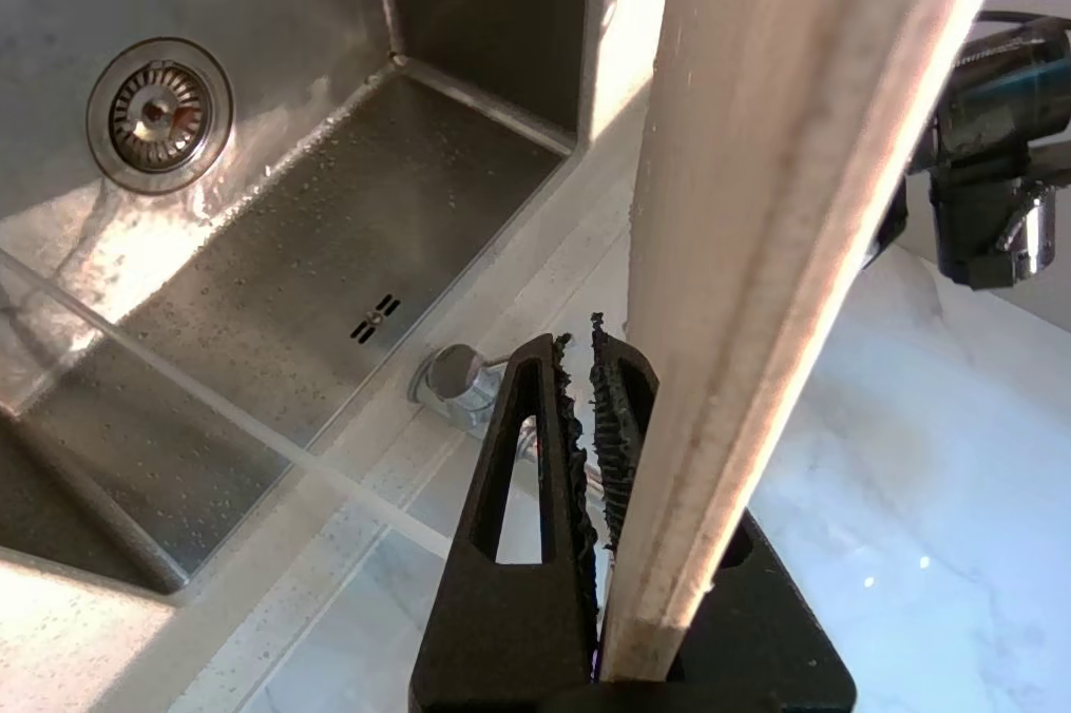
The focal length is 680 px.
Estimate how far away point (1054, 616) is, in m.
0.543
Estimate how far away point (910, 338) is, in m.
0.665
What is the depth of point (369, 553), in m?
0.583
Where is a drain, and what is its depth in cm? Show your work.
Pixel: (157, 119)
Edges: (119, 182), (199, 48)
Span in pixels = √((199 − 119)² + (182 − 48)²) = 156 px
True span ≈ 11.3 cm
Distance from the camera = focal length × true span ÷ span in pixels = 680 × 11.3 ÷ 156 = 49.3 cm
